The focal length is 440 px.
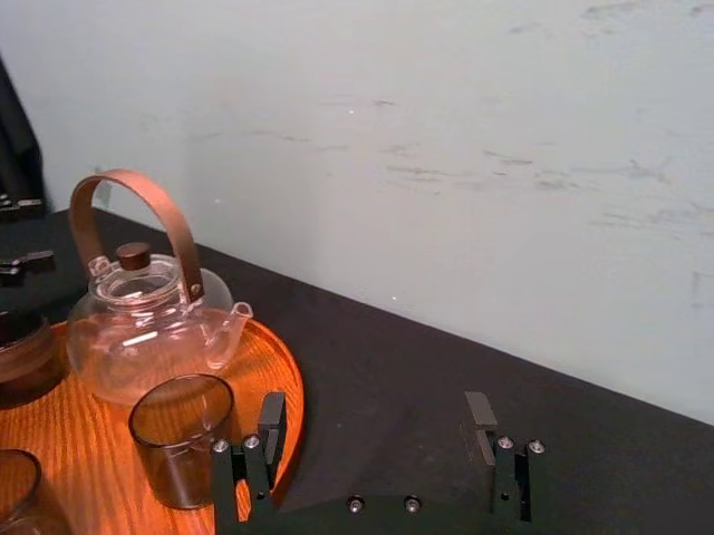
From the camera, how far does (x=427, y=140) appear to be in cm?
40.2

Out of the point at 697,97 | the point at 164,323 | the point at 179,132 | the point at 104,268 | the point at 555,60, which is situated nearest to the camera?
the point at 697,97

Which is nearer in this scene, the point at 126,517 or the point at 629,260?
the point at 126,517

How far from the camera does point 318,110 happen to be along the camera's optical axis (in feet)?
1.507

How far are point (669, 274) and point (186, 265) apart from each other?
367 millimetres

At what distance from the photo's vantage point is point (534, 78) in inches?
13.01

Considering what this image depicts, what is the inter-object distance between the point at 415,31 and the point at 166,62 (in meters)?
0.371

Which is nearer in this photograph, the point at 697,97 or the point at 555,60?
the point at 697,97

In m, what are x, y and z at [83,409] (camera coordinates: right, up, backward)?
(-0.234, -0.115, -0.369)

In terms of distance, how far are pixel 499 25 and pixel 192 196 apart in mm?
490

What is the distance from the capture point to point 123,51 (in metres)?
0.619

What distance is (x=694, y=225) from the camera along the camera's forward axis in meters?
0.309

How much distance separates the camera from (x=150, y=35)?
1.874 ft

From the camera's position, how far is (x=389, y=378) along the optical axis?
403 mm

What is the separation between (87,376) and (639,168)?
45.3 cm

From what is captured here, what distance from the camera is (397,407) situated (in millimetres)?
371

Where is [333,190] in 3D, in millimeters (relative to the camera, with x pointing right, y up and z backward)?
(-30, 94, -491)

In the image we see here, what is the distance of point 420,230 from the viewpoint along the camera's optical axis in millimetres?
445

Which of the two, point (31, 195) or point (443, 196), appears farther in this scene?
point (31, 195)

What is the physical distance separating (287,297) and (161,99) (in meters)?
0.339

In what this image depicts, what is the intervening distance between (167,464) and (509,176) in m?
0.330

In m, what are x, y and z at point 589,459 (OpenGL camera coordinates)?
(0.168, -0.136, -0.319)

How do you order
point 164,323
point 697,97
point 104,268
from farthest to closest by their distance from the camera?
1. point 104,268
2. point 164,323
3. point 697,97
